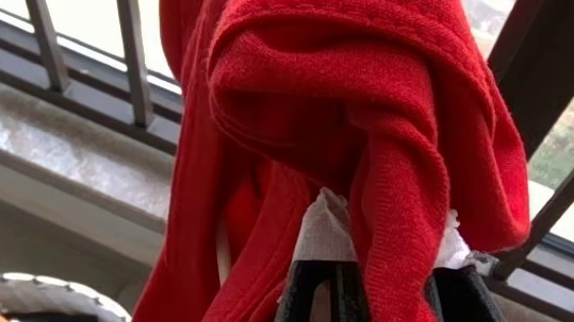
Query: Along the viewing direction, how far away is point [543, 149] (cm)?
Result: Approx. 72.3 cm.
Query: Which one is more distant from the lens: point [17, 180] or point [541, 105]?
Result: Point [17, 180].
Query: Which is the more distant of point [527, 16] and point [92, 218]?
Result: Point [92, 218].
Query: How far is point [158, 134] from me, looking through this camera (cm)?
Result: Approx. 91.6 cm.
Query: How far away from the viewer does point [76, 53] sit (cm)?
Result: Approx. 92.2 cm.
